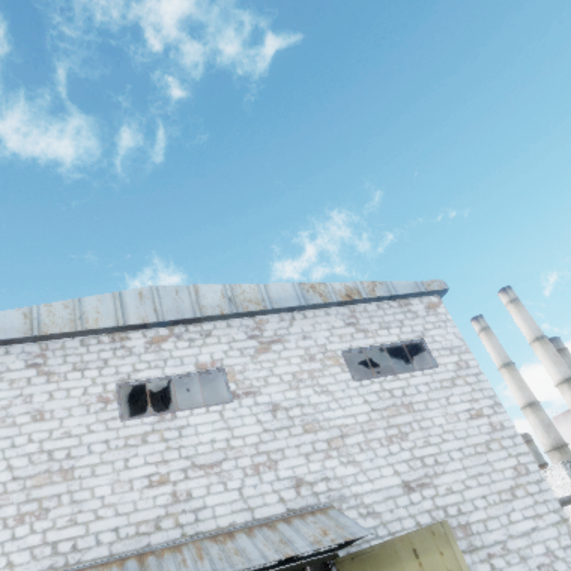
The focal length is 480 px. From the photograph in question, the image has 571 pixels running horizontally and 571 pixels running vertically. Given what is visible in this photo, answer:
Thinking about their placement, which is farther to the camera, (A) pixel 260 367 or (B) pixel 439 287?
(B) pixel 439 287

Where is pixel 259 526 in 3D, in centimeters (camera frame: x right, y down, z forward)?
(-60, 543, 1030)

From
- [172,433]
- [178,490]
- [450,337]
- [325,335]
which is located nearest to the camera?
[178,490]

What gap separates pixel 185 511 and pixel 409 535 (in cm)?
483

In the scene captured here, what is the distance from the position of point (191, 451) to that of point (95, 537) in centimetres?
276

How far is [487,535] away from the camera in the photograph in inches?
461

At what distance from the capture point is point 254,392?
41.4 ft

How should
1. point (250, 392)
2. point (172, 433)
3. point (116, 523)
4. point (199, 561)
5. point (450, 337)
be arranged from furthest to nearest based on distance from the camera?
point (450, 337) > point (250, 392) > point (172, 433) > point (116, 523) > point (199, 561)

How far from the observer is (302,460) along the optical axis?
1176 cm

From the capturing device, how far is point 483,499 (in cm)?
1230

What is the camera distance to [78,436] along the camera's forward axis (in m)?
10.8

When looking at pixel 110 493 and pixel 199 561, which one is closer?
pixel 199 561

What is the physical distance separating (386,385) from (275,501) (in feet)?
15.6

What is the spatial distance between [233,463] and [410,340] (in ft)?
22.6

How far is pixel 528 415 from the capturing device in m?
66.5

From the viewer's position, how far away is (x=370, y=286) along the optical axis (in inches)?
619

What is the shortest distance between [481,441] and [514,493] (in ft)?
4.87

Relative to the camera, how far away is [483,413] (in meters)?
14.0

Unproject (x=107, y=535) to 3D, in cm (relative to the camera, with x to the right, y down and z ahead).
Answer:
(-380, 538, 960)

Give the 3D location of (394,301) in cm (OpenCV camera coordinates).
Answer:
(350, 63, 1598)

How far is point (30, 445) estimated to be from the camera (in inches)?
408

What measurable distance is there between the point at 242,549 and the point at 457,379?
8.34 meters

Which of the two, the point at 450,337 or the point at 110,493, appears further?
the point at 450,337
